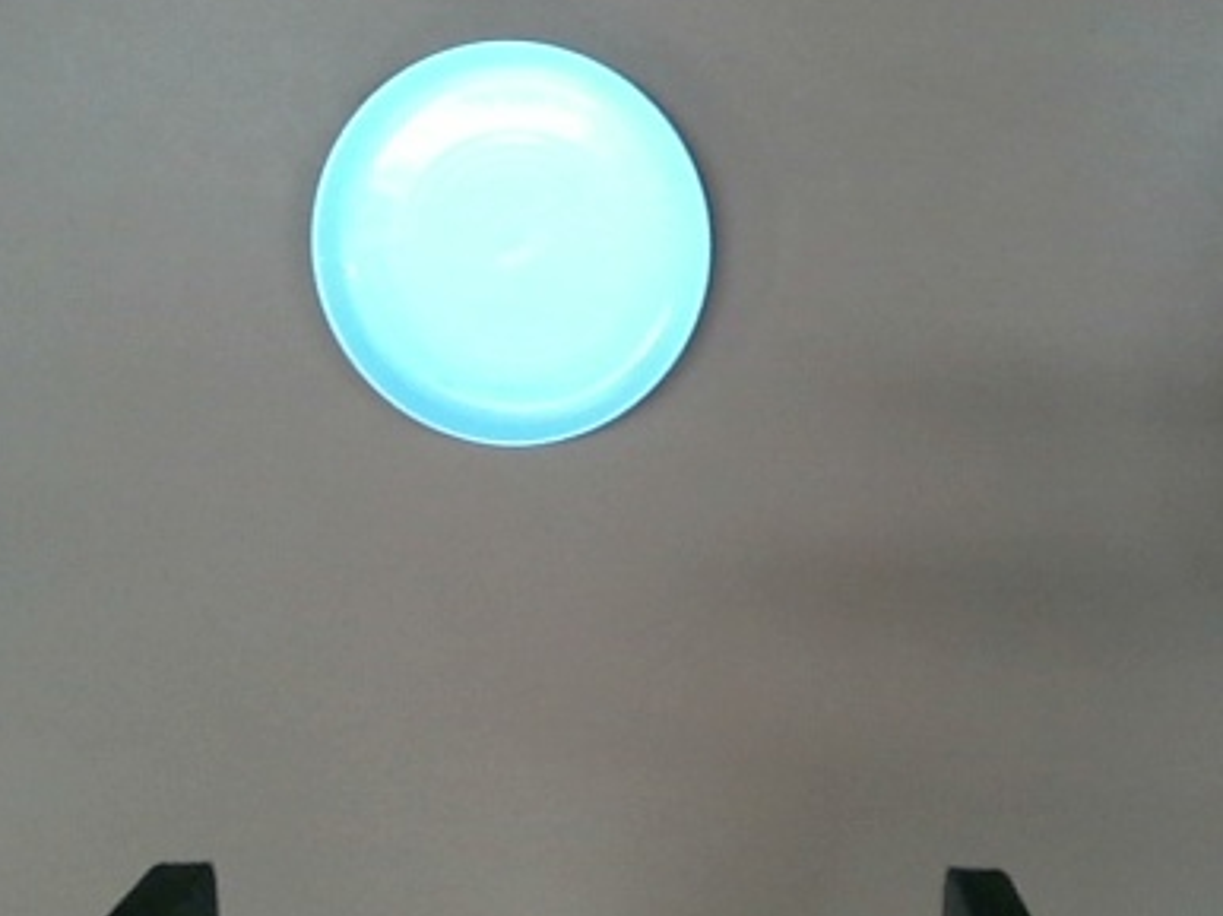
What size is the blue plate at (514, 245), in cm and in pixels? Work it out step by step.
Physical size ≈ 18.6 cm
Edges: (511, 42), (511, 445)
Size in the image = 445 − 42 = 403 px
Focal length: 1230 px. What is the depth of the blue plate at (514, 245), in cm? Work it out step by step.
Distance = focal length × physical size / size in the image = 1230 × 18.6 / 403 = 56.8 cm
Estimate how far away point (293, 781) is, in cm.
65.0
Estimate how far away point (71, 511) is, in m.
0.623
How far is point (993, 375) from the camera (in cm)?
59.4
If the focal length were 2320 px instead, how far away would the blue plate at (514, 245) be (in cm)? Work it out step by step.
Distance = focal length × physical size / size in the image = 2320 × 18.6 / 403 = 107.1 cm
